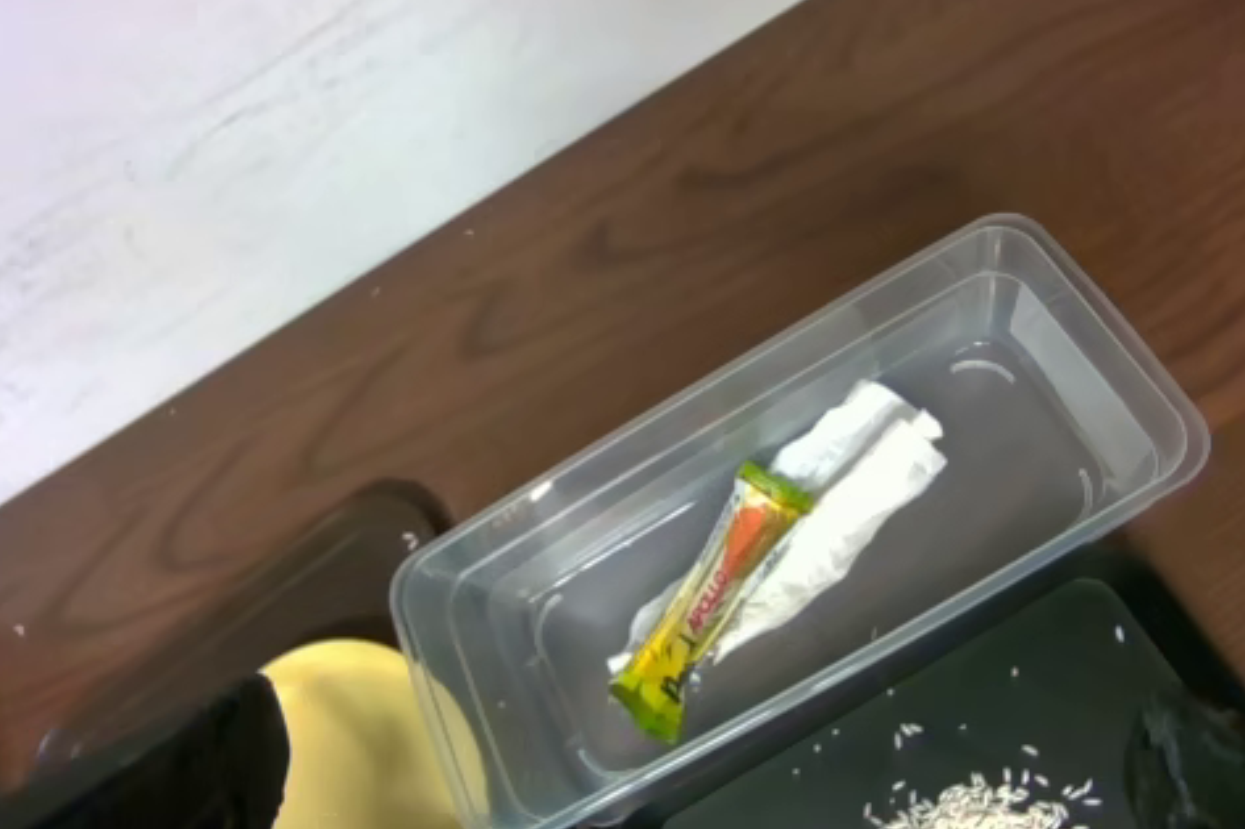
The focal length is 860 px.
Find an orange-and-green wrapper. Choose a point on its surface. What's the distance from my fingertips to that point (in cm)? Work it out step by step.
Where the fingertips would meet: pixel (693, 754), depth ≈ 9.5 cm
Orange-and-green wrapper: pixel (769, 501), depth ≈ 42.5 cm
Ahead = object depth − fingertip depth = 42.5 − 9.5 = 33.0 cm
Right of the fingertips ≈ 3.7 cm
Down from the fingertips ≈ -0.5 cm
Distance = √(ahead² + right² + down²) = √(33.0² + 3.7² + (-0.5)²) = 33.2 cm
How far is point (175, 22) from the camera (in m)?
0.39
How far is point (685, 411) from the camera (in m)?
0.39
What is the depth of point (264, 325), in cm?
56.8
